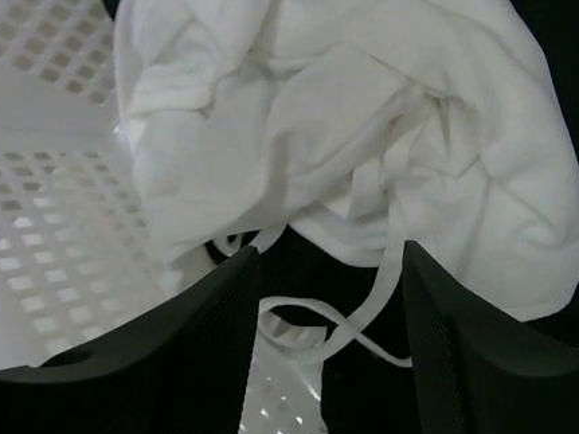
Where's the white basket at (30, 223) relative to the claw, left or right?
left
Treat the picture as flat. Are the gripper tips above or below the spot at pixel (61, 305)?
above
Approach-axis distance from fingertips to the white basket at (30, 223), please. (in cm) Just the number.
5.1
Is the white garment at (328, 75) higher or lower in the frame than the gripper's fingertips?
higher
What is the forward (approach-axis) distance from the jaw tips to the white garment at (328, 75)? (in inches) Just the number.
2.5
